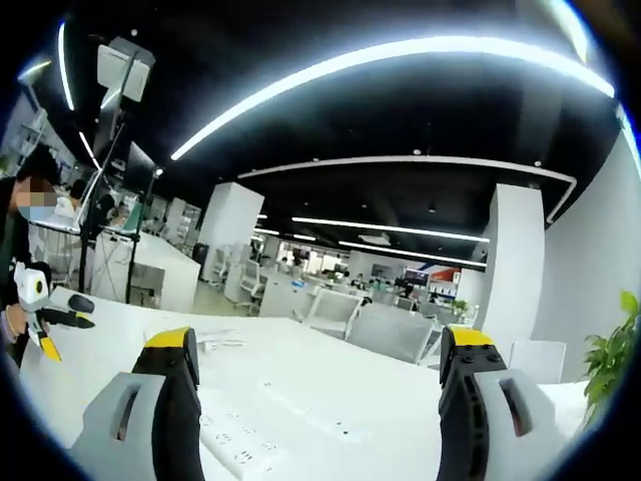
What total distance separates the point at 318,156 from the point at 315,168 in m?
0.389

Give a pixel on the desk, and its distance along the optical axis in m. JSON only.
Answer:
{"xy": [332, 401], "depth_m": 0.415}

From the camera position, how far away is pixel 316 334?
0.996 meters

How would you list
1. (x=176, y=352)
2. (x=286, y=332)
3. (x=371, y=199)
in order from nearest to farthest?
(x=176, y=352) < (x=286, y=332) < (x=371, y=199)

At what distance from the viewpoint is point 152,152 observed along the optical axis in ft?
12.245

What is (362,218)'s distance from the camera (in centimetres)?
465.9

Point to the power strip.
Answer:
(239, 448)

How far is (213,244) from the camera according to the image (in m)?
4.257

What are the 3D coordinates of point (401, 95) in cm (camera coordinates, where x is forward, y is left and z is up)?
(163.4, -81.4, 144.0)

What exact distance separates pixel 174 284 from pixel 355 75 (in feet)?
9.051

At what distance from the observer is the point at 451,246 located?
13.732 feet

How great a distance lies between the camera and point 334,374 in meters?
0.579

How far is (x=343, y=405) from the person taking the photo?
1.322 ft

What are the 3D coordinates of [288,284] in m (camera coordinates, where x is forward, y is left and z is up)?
(2.940, 0.428, -0.617)

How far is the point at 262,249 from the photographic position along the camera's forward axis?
483.3 cm

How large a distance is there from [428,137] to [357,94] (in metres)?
0.951

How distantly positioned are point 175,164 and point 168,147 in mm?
852

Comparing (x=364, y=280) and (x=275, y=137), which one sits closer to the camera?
(x=275, y=137)

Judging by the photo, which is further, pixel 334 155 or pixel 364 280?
pixel 364 280
